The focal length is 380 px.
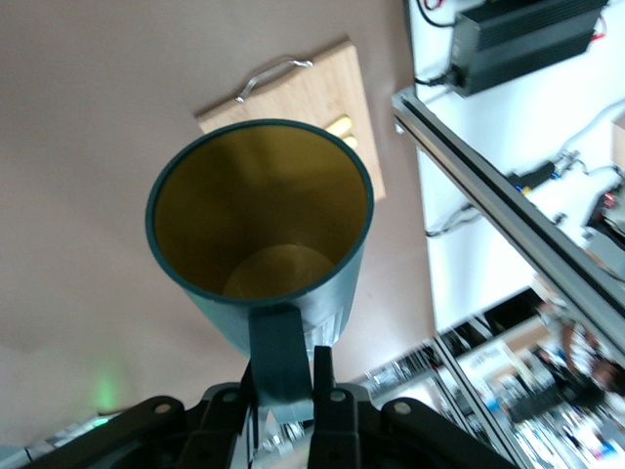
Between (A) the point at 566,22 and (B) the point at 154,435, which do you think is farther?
(A) the point at 566,22

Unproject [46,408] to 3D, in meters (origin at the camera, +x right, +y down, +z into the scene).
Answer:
(-0.638, 0.404, 0.890)

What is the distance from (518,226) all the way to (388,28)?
1.066ft

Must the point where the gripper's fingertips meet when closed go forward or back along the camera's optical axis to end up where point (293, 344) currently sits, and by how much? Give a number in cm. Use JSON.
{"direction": "back", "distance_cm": 4.6}

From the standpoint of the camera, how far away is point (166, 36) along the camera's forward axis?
435 mm

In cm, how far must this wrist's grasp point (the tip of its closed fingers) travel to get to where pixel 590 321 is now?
36.6

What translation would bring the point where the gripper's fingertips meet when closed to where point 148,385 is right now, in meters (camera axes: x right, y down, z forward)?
(-0.431, 0.326, 0.830)

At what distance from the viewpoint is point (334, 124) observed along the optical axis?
1.940 ft

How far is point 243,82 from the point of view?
509 mm

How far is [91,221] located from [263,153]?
0.52m

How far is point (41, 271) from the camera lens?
1.976 ft

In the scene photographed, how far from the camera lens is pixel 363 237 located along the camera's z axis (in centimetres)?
12.6

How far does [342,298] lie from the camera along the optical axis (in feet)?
0.46

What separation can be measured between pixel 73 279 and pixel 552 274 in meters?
0.71

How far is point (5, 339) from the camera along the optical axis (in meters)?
0.68

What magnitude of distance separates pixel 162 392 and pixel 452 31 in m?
1.09

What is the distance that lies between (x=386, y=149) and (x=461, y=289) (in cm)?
83.4

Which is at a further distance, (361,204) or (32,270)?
(32,270)

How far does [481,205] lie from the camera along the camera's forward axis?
1.620 feet

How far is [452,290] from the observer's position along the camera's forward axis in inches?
51.83

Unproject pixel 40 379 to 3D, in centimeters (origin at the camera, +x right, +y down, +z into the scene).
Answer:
(-58.8, 30.1, 80.2)

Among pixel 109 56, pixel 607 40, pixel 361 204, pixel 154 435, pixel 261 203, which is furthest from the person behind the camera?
pixel 607 40

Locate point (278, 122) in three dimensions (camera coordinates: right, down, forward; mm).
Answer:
(-15, -46, 151)

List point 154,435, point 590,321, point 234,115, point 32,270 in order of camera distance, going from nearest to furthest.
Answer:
point 154,435 → point 590,321 → point 234,115 → point 32,270

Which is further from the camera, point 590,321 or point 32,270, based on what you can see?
point 32,270

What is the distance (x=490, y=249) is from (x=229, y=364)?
874 millimetres

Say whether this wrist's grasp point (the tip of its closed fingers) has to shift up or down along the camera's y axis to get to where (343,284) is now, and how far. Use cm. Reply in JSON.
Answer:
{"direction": "up", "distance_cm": 4.6}
